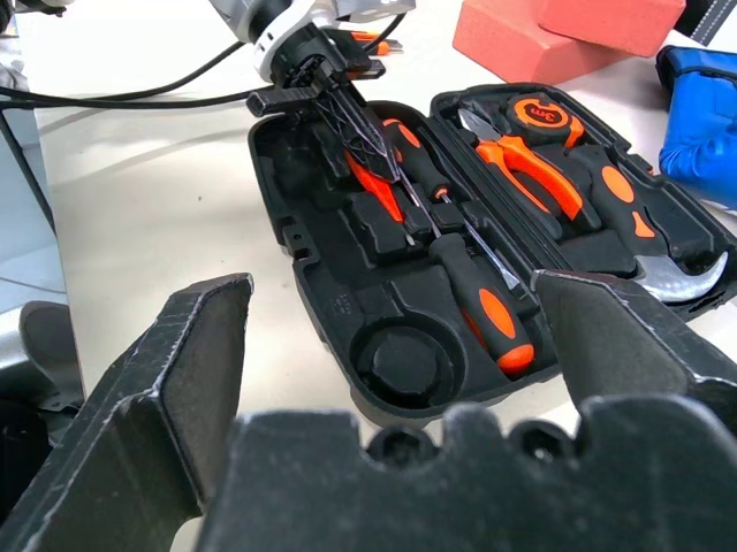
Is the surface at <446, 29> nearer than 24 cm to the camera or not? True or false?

False.

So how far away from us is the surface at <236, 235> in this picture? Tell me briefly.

Roughly 27.8 cm.

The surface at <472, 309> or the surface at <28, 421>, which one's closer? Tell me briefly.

It looks like the surface at <472, 309> is nearer.

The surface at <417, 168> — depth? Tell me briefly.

Estimated at 30.4 cm.

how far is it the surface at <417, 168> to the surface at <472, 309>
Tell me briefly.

Best guess: 11.5 cm.

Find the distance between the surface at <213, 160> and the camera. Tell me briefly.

32.0 cm or so.

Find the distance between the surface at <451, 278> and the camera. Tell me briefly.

Somewhere near 24.7 cm.

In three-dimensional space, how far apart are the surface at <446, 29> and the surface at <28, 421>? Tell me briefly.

Around 53.5 cm.

